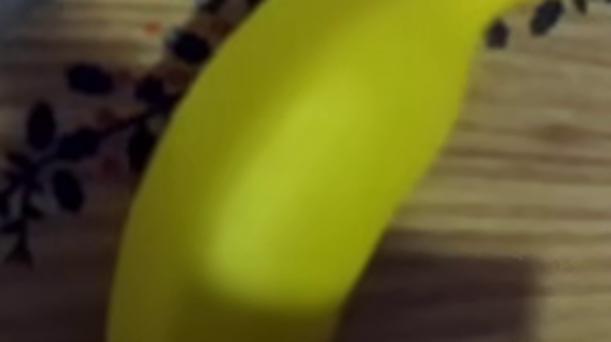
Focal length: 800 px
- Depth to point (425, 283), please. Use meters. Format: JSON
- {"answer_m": 0.154}
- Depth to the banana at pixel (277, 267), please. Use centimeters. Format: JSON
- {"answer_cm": 10.4}
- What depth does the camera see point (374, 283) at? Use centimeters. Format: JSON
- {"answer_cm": 15.2}
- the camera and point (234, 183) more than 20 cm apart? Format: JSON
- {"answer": false}
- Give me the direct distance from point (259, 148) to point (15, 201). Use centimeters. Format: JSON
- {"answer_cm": 5.1}
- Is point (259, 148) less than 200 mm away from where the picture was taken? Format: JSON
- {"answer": true}
